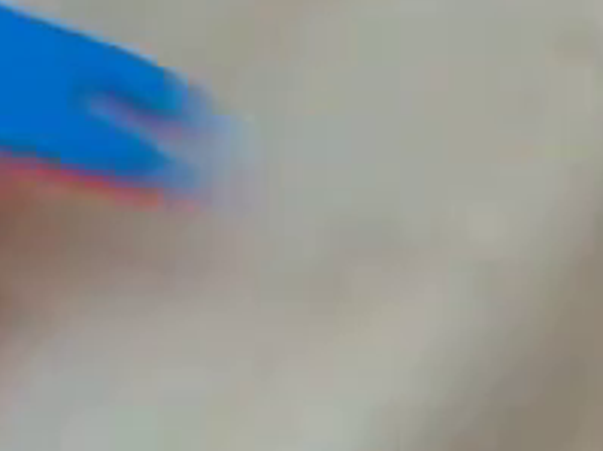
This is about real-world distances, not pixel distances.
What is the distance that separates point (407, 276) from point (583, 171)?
0.187 ft

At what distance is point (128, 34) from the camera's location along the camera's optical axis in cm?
29.8

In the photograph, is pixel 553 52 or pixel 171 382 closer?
pixel 171 382

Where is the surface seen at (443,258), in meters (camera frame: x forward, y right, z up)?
(0.265, 0.039, -0.009)

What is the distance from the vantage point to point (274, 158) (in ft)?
0.903

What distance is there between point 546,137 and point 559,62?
2.5 cm

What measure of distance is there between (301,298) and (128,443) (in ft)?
0.186

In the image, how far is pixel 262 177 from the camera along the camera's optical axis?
27.3 centimetres

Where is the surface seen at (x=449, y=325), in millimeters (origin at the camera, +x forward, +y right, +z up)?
(257, 40, -26)

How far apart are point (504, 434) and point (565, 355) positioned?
2.7cm

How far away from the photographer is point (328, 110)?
0.280 m

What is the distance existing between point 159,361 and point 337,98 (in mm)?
88

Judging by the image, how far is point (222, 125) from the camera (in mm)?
281

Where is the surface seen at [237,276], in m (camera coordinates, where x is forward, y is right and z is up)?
(0.263, -0.016, -0.014)

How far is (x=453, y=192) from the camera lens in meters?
0.270

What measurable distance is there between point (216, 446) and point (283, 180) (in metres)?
0.074

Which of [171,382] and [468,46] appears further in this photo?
[468,46]

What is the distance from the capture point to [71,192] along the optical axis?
275mm

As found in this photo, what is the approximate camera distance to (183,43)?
29.5 centimetres

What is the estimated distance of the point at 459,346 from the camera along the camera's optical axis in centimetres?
25.4
